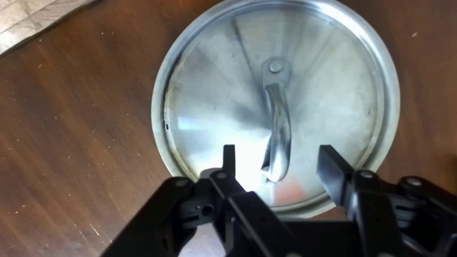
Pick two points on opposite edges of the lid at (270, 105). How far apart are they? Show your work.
Physical size: about 17.7 cm
Edge pixels: (163, 105), (390, 105)
Apparent size = 390 - 163 = 227 px
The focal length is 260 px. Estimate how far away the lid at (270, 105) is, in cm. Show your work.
Distance = focal length * physical size / apparent size = 260 * 17.7 / 227 = 20.3 cm
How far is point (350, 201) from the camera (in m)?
0.13
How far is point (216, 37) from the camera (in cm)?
18.9
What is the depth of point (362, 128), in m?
0.21
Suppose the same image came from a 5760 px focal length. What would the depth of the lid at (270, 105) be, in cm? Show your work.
Distance = focal length * physical size / apparent size = 5760 * 17.7 / 227 = 449.1 cm
